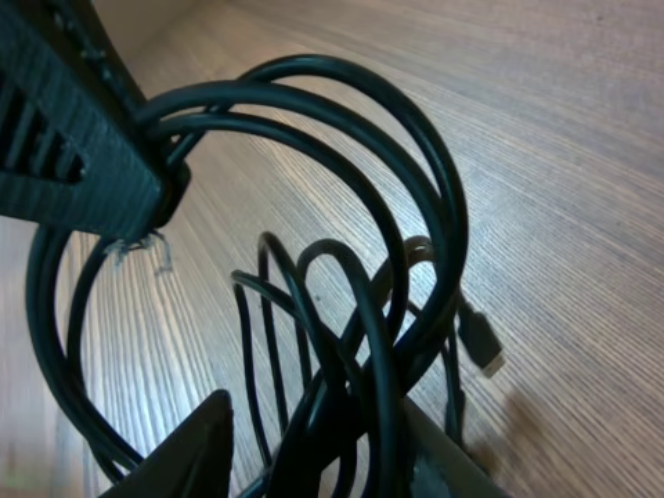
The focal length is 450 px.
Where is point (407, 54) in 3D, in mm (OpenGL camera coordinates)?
(66, 171, -395)

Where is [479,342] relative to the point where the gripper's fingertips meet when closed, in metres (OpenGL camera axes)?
(0.080, -0.013, -0.138)

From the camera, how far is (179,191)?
8.8 centimetres

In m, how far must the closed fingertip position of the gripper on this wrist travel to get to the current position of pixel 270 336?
0.203

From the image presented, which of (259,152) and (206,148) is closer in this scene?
(259,152)

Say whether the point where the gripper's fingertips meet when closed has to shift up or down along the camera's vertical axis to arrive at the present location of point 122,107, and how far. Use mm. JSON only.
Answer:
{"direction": "up", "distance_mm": 61}

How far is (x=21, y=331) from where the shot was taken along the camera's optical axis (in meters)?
0.425

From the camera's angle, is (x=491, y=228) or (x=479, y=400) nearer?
(x=479, y=400)

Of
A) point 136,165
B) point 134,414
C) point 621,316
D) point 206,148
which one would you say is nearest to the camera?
point 136,165

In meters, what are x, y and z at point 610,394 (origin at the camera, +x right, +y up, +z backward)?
(0.121, -0.063, -0.199)

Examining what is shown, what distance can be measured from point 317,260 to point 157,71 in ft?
1.585

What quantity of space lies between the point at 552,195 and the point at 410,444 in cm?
23.0

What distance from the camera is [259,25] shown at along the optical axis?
56.7 cm

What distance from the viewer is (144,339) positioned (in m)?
0.344

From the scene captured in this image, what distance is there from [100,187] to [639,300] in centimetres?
23.2

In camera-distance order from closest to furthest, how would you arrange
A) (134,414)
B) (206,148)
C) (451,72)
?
1. (134,414)
2. (451,72)
3. (206,148)

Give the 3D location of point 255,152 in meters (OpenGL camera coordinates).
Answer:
(-0.072, 0.090, -0.415)

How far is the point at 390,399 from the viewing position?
3.30 inches

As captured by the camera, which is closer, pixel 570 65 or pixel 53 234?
pixel 53 234

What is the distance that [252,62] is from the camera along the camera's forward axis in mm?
516

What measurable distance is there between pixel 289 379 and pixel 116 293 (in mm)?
210

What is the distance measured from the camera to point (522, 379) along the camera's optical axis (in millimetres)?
217

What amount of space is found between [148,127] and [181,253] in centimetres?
31.4

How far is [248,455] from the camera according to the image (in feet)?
0.836

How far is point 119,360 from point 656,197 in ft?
1.207

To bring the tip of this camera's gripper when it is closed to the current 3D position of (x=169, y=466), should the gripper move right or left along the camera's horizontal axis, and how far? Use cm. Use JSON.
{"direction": "left", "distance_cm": 1.8}

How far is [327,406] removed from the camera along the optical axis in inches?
3.81
